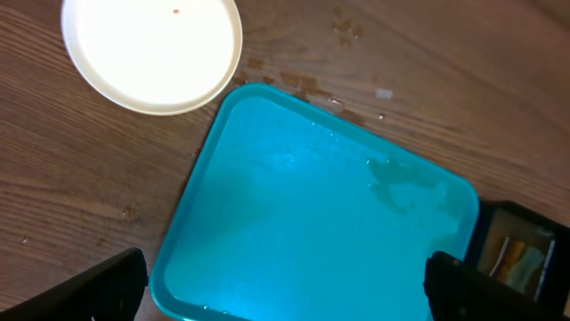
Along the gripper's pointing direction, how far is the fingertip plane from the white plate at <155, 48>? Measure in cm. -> 28.9 cm
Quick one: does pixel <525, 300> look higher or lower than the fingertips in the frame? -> lower
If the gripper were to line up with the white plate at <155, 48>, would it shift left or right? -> left
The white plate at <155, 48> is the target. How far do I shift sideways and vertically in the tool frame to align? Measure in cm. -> 15.4 cm left and 4.3 cm up
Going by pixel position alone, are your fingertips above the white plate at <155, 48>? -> no
